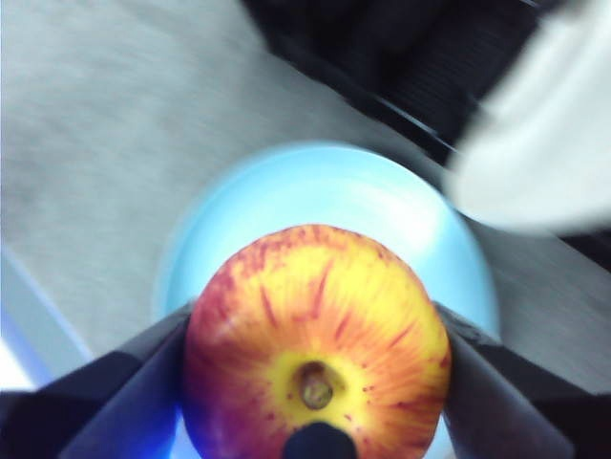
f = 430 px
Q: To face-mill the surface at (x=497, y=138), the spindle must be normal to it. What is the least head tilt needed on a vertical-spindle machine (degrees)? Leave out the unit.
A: 54
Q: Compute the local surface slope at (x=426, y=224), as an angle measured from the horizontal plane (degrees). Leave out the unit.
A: 31
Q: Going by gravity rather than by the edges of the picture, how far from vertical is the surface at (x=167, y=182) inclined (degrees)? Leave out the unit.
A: 90
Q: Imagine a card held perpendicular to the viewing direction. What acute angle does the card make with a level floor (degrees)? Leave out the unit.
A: 19
